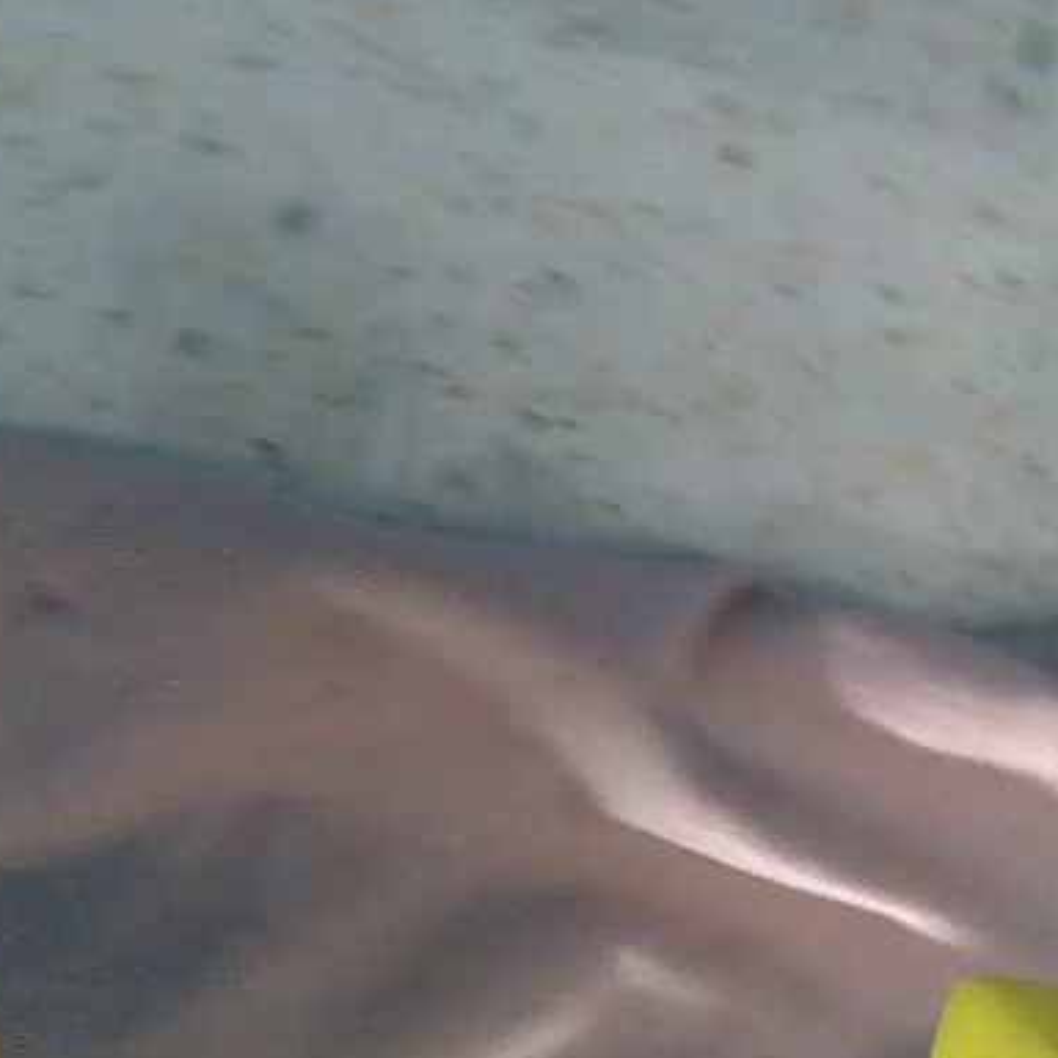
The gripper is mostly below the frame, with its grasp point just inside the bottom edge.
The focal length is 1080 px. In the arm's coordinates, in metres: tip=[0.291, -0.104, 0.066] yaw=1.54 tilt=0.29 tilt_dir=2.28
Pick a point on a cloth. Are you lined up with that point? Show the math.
Cloth: pixel (453, 913)
Spot straight below the gripper: (373, 779)
Offset right in the image ≈ 0.011 m
Offset up in the image ≈ -0.021 m
Image right, in the arm's axes = (cos(yaw), sin(yaw)) = (cos(1.54), sin(1.54)) = (0.031, 1.000)
Image up, in the arm's axes = (-sin(yaw), cos(yaw)) = (-1.000, 0.031)
Move = offset right × image right + offset up × image up = 0.011 × (0.031, 1.000) + (-0.021) × (-1.000, 0.031) = (0.021, 0.010) m
New position = tip + move = (0.291, -0.104) + (0.021, 0.010) = (0.312, -0.094) m
Distance to move = √(0.021² + 0.010²) = 0.023 m
Lined up (within 0.02 m)? 0.023 ≥ 0.02, so no
